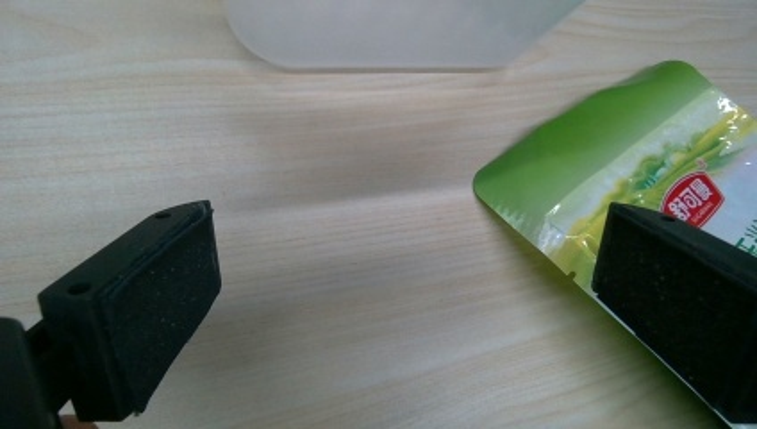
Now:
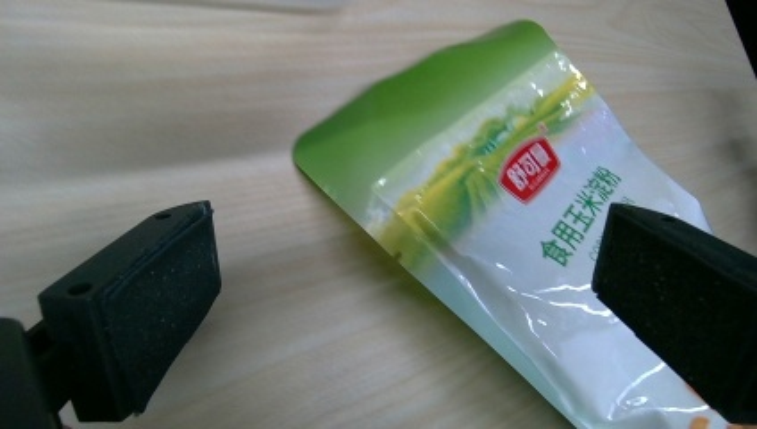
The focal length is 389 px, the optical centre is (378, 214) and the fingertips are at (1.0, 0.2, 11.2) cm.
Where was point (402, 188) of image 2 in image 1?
[572, 216]
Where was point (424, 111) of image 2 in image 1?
[585, 150]
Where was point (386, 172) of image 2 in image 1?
[556, 203]
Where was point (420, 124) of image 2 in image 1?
[583, 160]
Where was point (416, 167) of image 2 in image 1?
[583, 198]
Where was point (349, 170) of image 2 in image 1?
[523, 200]
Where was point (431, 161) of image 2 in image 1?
[595, 194]
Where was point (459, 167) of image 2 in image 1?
[622, 199]
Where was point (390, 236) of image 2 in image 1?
[564, 258]
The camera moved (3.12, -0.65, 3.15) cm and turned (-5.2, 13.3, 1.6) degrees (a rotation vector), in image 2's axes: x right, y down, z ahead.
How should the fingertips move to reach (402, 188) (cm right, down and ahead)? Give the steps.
Match in image 1: (572, 216)
Lens distortion: small
Without the rotation = (572, 216) rotated by (5.2, -13.3, -1.6) degrees = (469, 178)
Disparity in x = 469 − 402 = 67 px
Pixels from centre = 469 − 378 = 91 px
Depth = (focal length × move right − pixels from centre × move ahead) / disparity = (389 × 3.12 − 91 × 3.15) / 67 = (1213.68 − 286.65) / 67 = 927.03 / 67 = 13.8 cm
Right of the camera = (x − centre x) × depth / focal length = (402 − 378) × 13.8 / 389 = 0.9 cm
Down from the camera = (y − centre y) × depth / focal length = (188 − 214) × 13.8 / 389 = -0.9 cm
Offset = (right, down, depth) − fingertips = (0.9, -0.9, 13.8) − (1.0, 0.2, 11.2) = (-0.1, -1.1, 2.6) cm
Would closing now pinch that exact spot? no
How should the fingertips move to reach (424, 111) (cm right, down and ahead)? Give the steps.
Match in image 1: (585, 150)
Lens distortion: small
Without the rotation = (585, 150) rotated by (5.2, -13.3, -1.6) degrees = (481, 116)
Disparity in x = 481 − 424 = 57 px
Pixels from centre = 481 − 378 = 103 px
Depth = (focal length × move right − pixels from centre × move ahead) / disparity = (389 × 3.12 − 103 × 3.15) / 57 = (1213.68 − 324.45) / 57 = 889.23 / 57 = 15.6 cm
Right of the camera = (x − centre x) × depth / focal length = (424 − 378) × 15.6 / 389 = 1.8 cm
Down from the camera = (y − centre y) × depth / focal length = (111 − 214) × 15.6 / 389 = -4.1 cm
Offset = (right, down, depth) − fingertips = (1.8, -4.1, 15.6) − (1.0, 0.2, 11.2) = (0.8, -4.3, 4.4) cm
Would closing now pinch that exact spot? no
